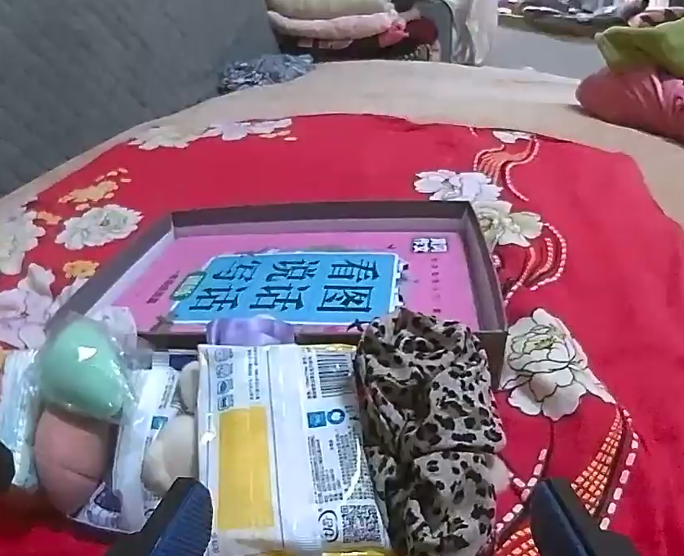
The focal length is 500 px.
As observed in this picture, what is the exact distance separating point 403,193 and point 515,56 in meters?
2.56

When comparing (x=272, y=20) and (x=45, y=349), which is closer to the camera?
(x=45, y=349)

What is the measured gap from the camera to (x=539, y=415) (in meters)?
0.25

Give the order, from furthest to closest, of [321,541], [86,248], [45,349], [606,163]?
1. [606,163]
2. [86,248]
3. [45,349]
4. [321,541]

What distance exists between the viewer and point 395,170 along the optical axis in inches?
24.52

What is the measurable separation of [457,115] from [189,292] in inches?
29.02

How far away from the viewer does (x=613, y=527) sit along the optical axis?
17.4cm

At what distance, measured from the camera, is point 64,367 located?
21.0cm

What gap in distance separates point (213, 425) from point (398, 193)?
40.7 cm

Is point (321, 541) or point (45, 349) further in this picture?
point (45, 349)

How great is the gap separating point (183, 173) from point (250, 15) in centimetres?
132.2

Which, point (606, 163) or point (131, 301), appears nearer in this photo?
point (131, 301)

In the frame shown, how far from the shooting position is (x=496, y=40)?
2.59 meters

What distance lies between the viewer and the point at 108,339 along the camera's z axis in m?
0.23

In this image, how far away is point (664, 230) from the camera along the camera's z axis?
464mm

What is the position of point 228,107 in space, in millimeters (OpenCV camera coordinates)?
(-272, -412, 1139)

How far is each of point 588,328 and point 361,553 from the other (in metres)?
0.24

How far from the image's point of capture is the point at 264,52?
5.815 ft

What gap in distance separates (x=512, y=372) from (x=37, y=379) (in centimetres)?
26.3

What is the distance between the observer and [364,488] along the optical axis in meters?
0.19

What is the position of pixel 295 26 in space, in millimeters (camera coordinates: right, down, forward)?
(-197, -1027, 1866)

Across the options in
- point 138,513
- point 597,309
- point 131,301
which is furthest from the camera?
point 131,301

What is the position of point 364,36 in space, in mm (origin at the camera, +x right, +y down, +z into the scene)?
(75, -975, 1861)
